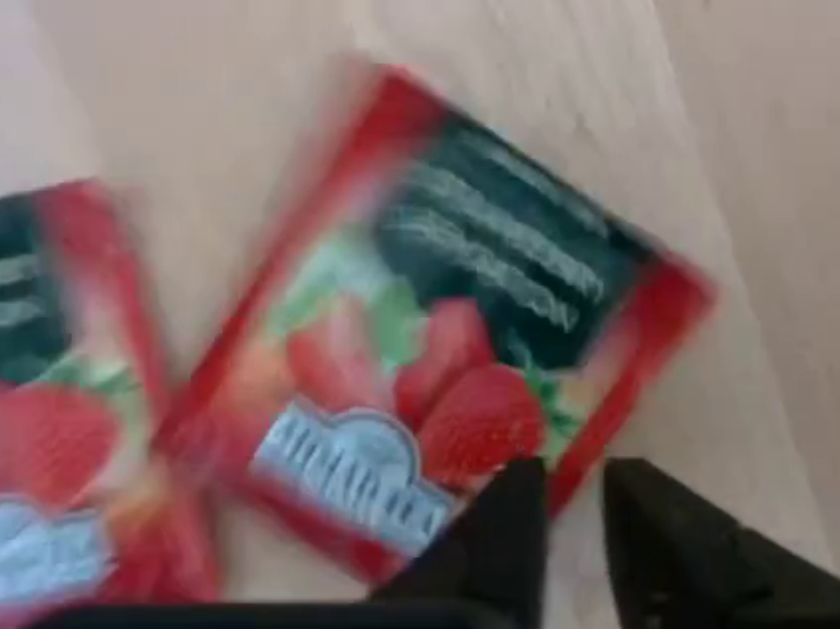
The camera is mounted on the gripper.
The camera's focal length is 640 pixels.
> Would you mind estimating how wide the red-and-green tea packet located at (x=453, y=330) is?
around 2.6 inches
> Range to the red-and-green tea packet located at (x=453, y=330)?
around 4.2 inches
